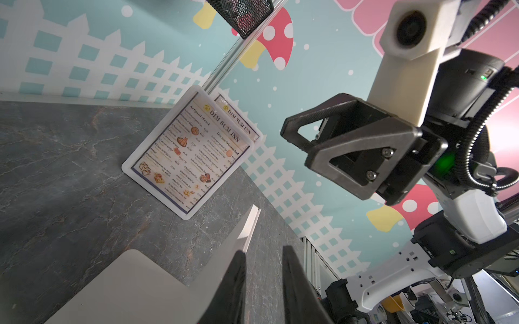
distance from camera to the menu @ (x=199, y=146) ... 14.6 in
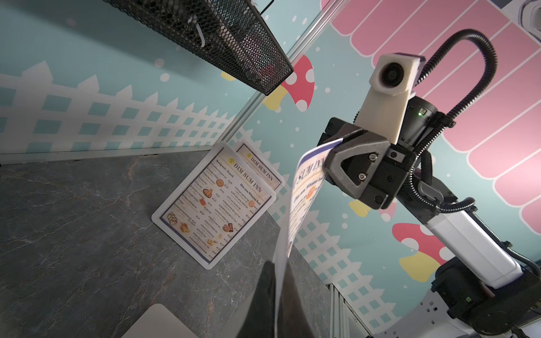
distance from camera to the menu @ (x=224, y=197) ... 16.0 in
